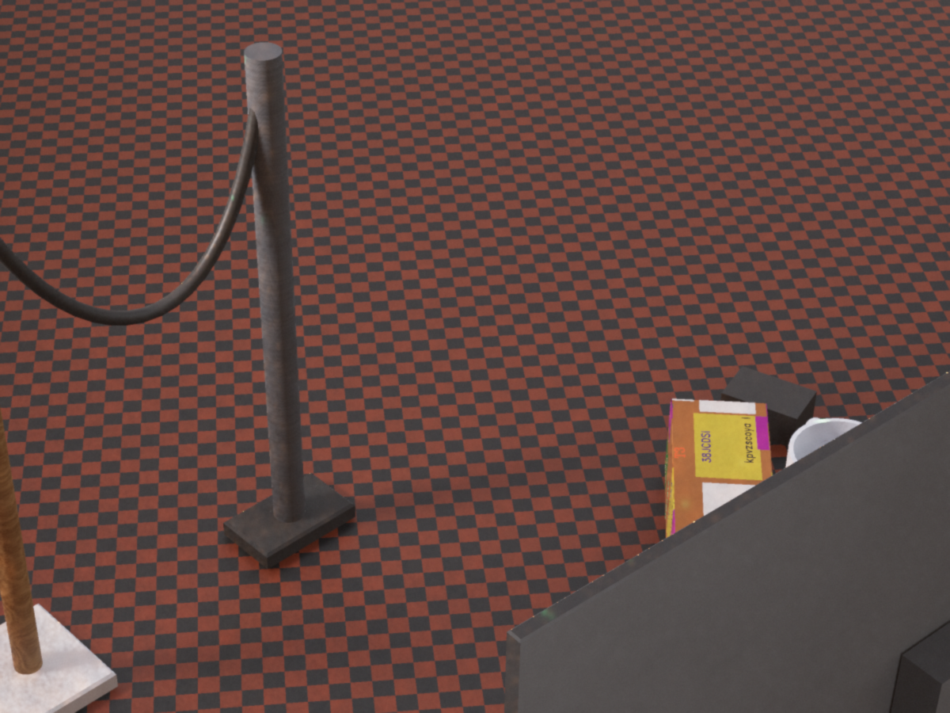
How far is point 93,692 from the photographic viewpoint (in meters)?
1.329

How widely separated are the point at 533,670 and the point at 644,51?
135.4 cm

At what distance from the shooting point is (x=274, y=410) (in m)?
1.395

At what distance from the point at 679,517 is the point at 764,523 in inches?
21.62

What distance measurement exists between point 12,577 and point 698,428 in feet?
1.635

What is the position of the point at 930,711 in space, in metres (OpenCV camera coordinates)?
(0.223, 0.174, 0.990)

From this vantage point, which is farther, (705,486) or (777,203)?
(777,203)

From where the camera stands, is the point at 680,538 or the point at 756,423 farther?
the point at 756,423

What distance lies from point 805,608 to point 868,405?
2.358 ft

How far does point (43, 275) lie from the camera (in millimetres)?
1725

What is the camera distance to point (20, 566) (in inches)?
50.37

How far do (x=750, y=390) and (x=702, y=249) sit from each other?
23.9 centimetres

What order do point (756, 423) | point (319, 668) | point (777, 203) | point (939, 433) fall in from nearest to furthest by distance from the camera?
1. point (939, 433)
2. point (319, 668)
3. point (756, 423)
4. point (777, 203)

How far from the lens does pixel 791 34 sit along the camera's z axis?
2086 millimetres

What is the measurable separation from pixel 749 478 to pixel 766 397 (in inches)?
5.88

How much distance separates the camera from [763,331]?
5.491 feet

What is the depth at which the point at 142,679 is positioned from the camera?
135.2cm

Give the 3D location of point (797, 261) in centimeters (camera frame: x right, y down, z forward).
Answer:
(28.0, -8.2, 175.5)

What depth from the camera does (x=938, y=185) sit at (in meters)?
1.857

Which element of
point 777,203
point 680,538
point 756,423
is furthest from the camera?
point 777,203

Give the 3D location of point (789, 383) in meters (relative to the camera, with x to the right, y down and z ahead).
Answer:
(0.245, 0.021, 1.571)

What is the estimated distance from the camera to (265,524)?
145.5cm

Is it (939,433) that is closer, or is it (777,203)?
(939,433)
